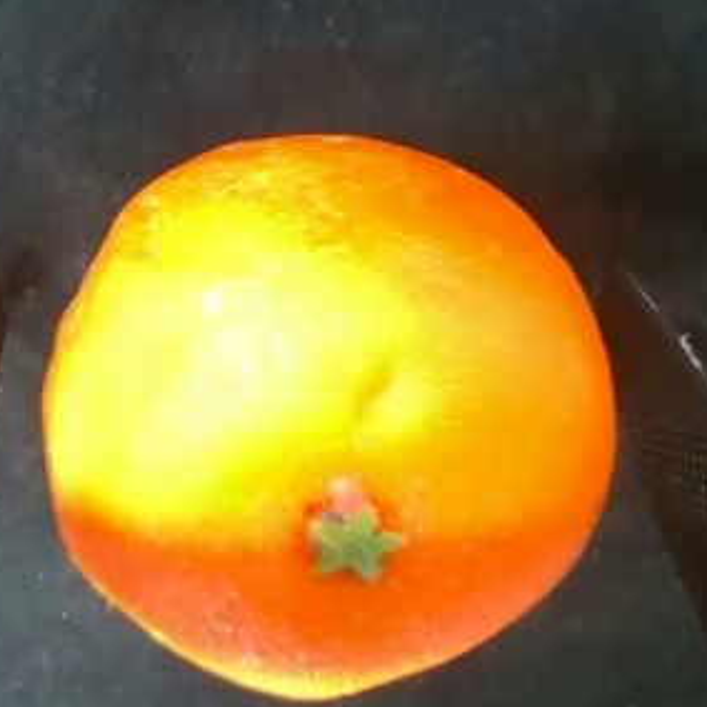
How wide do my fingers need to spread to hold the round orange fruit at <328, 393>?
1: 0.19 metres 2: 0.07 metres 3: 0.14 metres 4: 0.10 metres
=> 2
